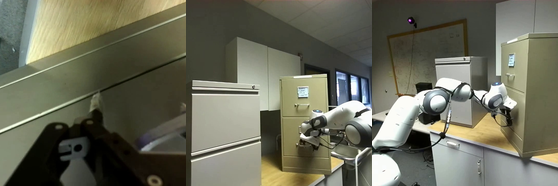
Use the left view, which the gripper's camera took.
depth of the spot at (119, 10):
11.9in.
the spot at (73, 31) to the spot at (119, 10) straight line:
3.2in.
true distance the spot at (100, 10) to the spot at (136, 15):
2.5in.
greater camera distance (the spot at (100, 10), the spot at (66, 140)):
The spot at (100, 10).
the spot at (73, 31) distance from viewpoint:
11.8in.
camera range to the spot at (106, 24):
12.2in.
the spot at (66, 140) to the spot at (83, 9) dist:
9.2in.
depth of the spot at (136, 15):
12.3in.
